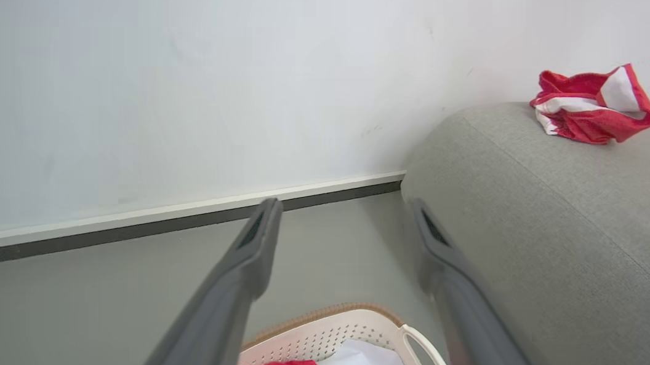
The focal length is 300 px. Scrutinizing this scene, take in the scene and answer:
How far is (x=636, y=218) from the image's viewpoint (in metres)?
0.35

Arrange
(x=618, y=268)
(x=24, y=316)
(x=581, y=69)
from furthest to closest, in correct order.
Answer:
(x=581, y=69)
(x=24, y=316)
(x=618, y=268)

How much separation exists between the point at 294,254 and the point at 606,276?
508 millimetres

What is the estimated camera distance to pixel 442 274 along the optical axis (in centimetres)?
7.5

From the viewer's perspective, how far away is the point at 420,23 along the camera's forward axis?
0.54 metres

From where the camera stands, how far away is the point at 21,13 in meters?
0.34

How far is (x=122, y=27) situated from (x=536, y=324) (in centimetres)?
69.5

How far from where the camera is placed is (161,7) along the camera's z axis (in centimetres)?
38.6

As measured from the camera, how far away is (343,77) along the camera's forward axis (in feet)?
1.83

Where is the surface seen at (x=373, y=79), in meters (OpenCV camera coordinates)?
(0.096, -0.202, 0.584)

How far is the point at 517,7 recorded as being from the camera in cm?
59.6

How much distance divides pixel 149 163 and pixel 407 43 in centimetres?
51.3

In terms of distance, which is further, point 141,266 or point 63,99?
point 141,266

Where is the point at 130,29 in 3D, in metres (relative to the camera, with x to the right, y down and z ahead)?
(-0.253, -0.199, 0.389)

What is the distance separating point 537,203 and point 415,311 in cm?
31.1

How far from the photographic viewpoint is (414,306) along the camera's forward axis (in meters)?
0.59

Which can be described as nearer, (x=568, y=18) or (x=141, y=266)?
(x=141, y=266)

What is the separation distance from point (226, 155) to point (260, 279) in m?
0.52

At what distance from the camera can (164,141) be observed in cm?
50.8

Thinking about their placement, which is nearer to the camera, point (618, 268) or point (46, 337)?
point (618, 268)

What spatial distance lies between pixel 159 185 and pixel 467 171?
0.55 m

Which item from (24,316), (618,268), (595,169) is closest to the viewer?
(618,268)

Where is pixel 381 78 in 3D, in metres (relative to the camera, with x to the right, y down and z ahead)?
(0.113, -0.206, 0.589)
